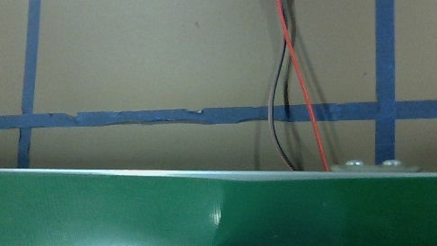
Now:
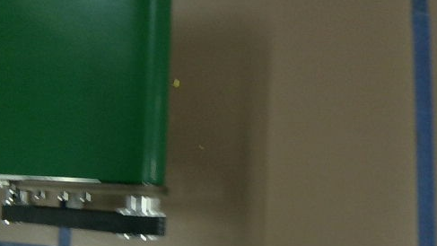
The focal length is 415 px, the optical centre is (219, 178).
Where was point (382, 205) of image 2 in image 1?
out of view
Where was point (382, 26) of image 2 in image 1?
out of view
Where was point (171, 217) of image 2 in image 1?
out of view
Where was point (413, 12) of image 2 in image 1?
out of view
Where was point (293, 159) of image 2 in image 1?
out of view
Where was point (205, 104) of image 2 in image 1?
out of view
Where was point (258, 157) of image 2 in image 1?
out of view
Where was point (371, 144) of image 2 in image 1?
out of view
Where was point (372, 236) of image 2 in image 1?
out of view
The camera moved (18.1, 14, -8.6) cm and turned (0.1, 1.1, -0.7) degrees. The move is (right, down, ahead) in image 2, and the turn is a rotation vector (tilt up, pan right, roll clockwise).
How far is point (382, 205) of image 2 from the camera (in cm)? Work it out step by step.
In image 1: out of view, so can't triangulate
Estimated depth ≈ 25.3 cm
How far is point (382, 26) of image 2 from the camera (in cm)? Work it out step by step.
In image 1: out of view, so can't triangulate
Estimated depth ≈ 26.5 cm
